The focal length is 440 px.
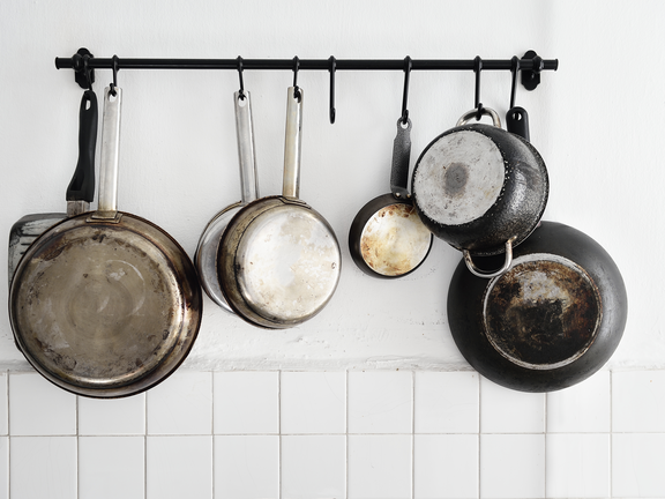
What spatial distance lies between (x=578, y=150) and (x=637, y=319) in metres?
0.36

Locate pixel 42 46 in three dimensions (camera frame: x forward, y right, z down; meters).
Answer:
(0.83, -0.55, -0.38)

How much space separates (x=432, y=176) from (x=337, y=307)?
31 centimetres

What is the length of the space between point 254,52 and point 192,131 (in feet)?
0.63

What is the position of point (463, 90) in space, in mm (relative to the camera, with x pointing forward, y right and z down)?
(851, 254, -307)

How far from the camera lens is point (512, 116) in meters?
0.81

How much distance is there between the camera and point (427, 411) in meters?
0.87

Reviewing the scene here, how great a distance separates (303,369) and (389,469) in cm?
26

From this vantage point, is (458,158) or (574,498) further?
(574,498)

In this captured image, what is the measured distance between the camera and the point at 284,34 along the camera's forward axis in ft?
2.75

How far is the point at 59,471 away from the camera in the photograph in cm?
85

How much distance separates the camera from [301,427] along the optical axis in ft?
2.83

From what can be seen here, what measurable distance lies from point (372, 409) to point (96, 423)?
21.0 inches

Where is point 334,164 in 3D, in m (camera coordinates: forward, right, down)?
(0.85, 0.00, -0.16)

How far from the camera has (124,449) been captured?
0.85 metres

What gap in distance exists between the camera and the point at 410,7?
840 mm

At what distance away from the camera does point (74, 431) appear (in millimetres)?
848

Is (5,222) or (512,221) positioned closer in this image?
(512,221)

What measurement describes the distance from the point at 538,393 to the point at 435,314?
0.84ft

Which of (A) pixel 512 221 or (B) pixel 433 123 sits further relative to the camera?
(B) pixel 433 123

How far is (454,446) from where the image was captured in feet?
2.87
